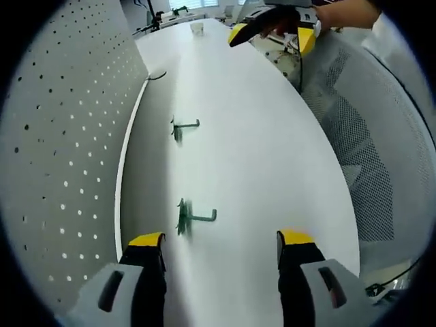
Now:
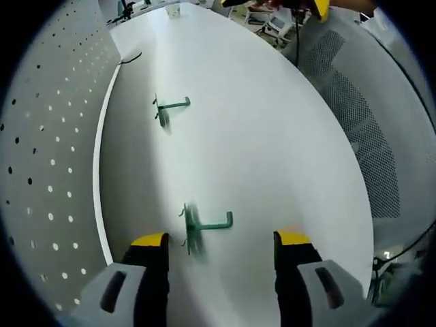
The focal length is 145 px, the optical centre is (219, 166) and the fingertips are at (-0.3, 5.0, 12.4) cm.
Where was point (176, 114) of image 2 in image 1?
[188, 133]
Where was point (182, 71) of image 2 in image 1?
[198, 95]
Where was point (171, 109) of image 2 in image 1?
[184, 128]
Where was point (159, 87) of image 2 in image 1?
[178, 107]
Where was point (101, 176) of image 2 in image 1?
[123, 183]
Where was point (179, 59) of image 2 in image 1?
[197, 82]
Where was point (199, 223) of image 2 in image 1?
[191, 214]
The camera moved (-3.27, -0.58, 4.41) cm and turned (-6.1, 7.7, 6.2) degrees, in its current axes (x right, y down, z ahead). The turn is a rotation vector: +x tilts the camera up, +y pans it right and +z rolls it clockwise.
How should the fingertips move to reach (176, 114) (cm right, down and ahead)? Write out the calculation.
Match in image 1: (188, 133)
Lens distortion: too large to triangulate
Depth ≈ 16.0 cm
Right of the camera ≈ -5.3 cm
Down from the camera ≈ -6.2 cm
From the fingertips = (right, down, depth) - fingertips = (-5.3, -6.2, 16.0) - (-0.3, 5.0, 12.4) = (-5.0, -11.2, 3.6) cm
If I closed now, would that point be between the fingertips? no
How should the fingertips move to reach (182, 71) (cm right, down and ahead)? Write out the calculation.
Match in image 1: (198, 95)
Lens distortion: too large to triangulate
Depth ≈ 18.9 cm
Right of the camera ≈ -6.0 cm
Down from the camera ≈ -15.0 cm
From the fingertips = (right, down, depth) - fingertips = (-6.0, -15.0, 18.9) - (-0.3, 5.0, 12.4) = (-5.7, -20.0, 6.5) cm
If I closed now, would that point be between the fingertips? no
